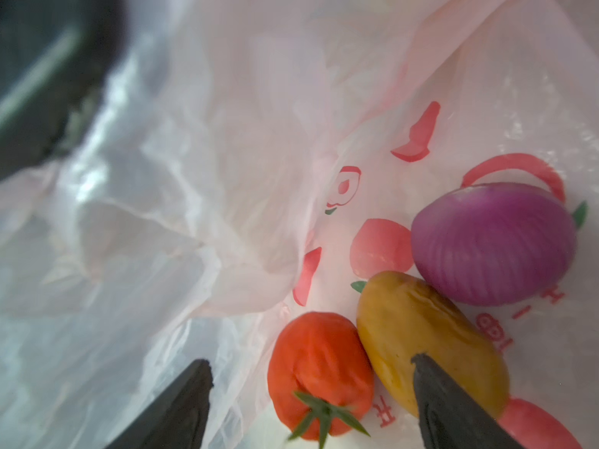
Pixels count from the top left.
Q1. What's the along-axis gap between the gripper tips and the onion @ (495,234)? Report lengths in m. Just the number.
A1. 0.043

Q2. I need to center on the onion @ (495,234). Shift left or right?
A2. right

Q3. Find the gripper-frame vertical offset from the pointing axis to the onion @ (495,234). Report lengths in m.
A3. up 0.029

